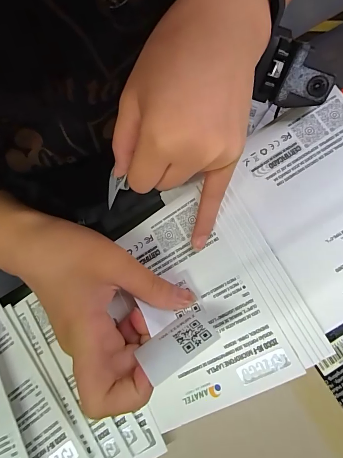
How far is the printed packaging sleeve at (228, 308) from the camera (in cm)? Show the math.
Edge pixels: (155, 213), (235, 404)
Physical span ≈ 12.6 cm
Apparent span = √((235 - 155)² + (404 - 213)²) = 207 px
Focal length ≈ 310 px
Depth = focal length · physical span / apparent span = 310 · 12.6 / 207 = 18.9 cm
